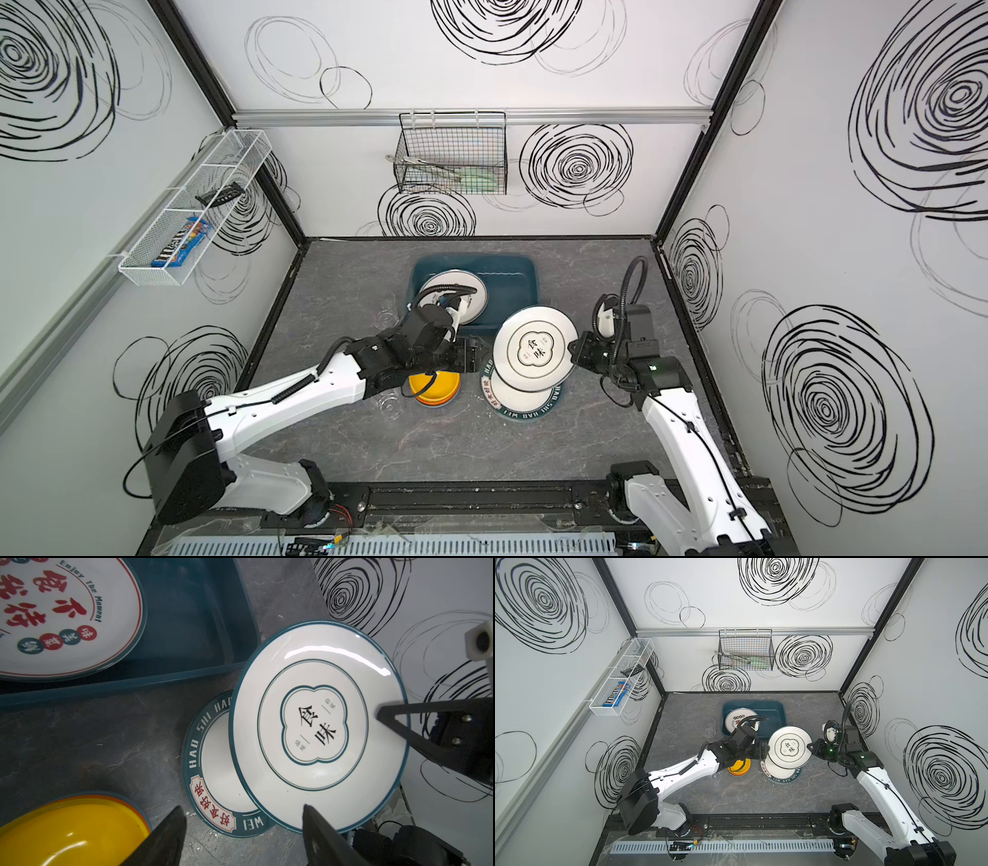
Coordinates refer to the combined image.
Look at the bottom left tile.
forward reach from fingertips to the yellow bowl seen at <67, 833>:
2.4 centimetres
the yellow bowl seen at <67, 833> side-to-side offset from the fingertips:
left 14.2 centimetres
